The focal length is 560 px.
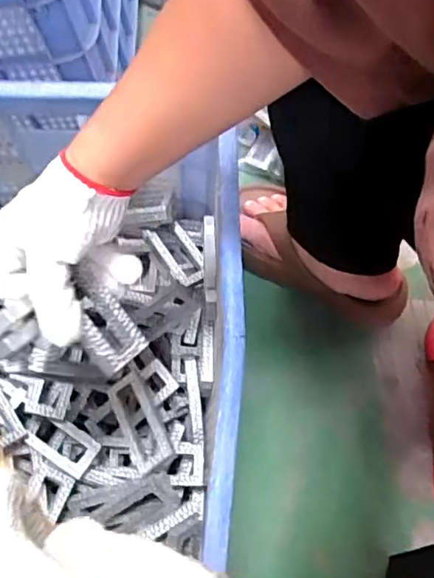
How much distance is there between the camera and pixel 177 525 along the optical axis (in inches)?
22.04

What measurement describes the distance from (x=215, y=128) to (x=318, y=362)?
1.424ft

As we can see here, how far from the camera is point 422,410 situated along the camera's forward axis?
0.704 metres

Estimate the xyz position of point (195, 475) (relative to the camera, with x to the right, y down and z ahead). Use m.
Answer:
(-0.023, 0.196, 0.593)

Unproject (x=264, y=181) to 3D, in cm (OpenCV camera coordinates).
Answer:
(6.6, -15.3, 80.6)

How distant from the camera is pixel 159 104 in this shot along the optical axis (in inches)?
13.40

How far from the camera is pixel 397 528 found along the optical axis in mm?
657

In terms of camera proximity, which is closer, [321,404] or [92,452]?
[92,452]

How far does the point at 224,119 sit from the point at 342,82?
0.075m

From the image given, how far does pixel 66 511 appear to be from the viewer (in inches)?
23.62

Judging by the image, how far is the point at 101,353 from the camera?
417mm

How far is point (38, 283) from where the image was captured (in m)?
0.405

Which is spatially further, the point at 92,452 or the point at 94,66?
the point at 94,66

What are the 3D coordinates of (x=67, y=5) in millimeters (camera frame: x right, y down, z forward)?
(-156, -293, 575)

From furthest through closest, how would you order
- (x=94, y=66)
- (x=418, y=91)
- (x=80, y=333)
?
(x=94, y=66) → (x=80, y=333) → (x=418, y=91)

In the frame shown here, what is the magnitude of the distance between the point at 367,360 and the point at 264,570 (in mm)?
278

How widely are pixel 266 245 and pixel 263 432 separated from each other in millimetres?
230

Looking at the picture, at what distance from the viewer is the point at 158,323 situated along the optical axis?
66.4 centimetres

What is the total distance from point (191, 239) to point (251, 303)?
0.118m

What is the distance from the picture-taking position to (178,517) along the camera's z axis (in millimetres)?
566

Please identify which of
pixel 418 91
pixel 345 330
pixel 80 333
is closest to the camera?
pixel 418 91

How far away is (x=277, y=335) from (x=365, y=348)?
0.113 m
